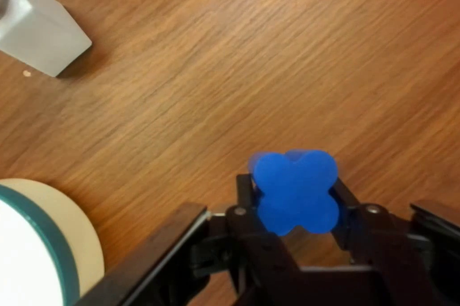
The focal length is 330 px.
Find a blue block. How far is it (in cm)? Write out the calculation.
Position in the image: (296, 194)
Edges: (293, 149), (299, 225)
Size in the image = √((299 - 293)² + (225 - 149)²) = 76 px
True size ≈ 3.6 cm
Depth = focal length · true size / size in the image = 330 · 3.6 / 76 = 15.6 cm
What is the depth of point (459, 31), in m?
0.197
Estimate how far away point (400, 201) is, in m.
0.205
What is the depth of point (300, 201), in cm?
14.6
